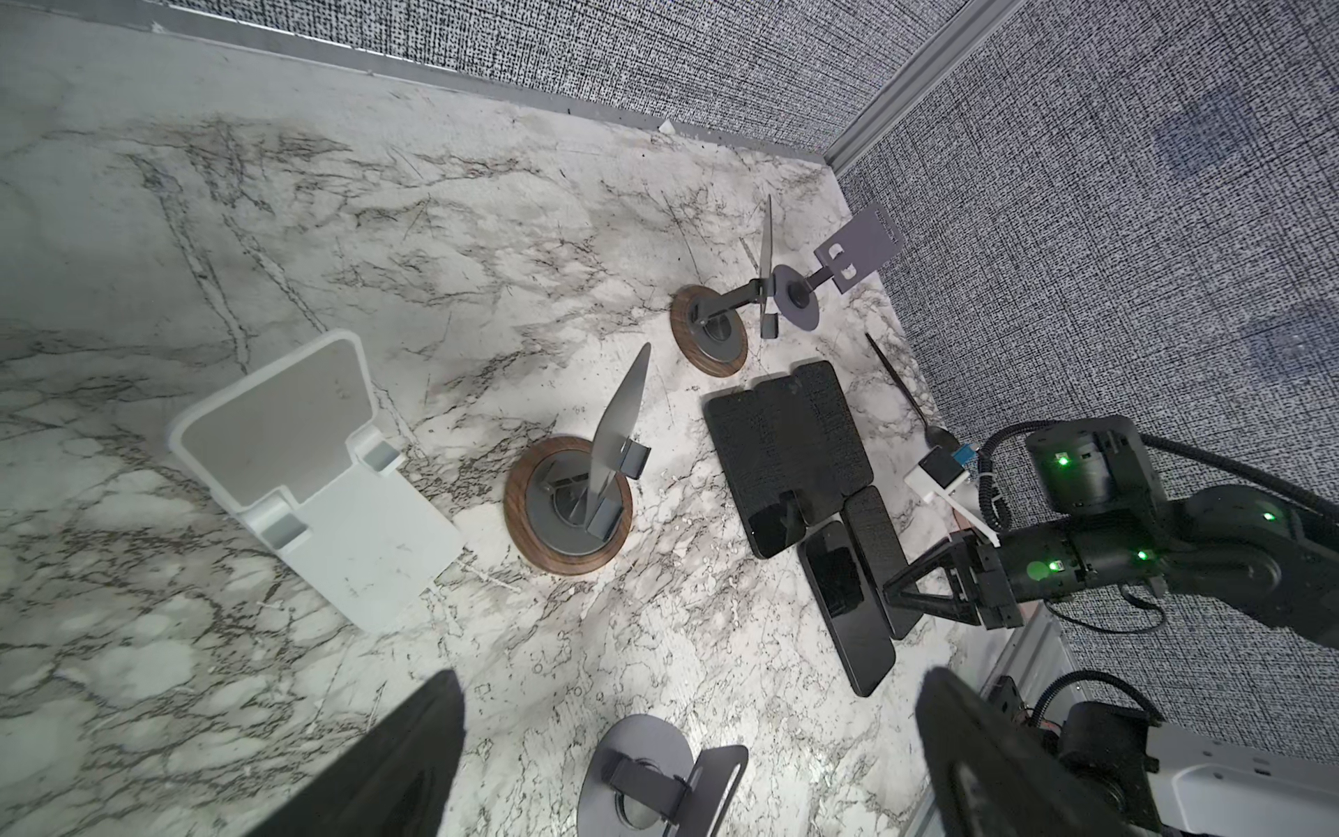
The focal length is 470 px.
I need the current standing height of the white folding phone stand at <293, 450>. 12.1 centimetres
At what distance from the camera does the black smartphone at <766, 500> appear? 44.2 centimetres
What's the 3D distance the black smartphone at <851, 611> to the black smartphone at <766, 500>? 13.8 centimetres
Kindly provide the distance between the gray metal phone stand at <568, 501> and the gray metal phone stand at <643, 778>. 16.3 centimetres
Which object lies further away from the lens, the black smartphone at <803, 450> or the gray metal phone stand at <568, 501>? The black smartphone
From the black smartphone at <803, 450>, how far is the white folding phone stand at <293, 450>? 41.1 centimetres
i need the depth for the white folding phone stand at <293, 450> 19.7 centimetres
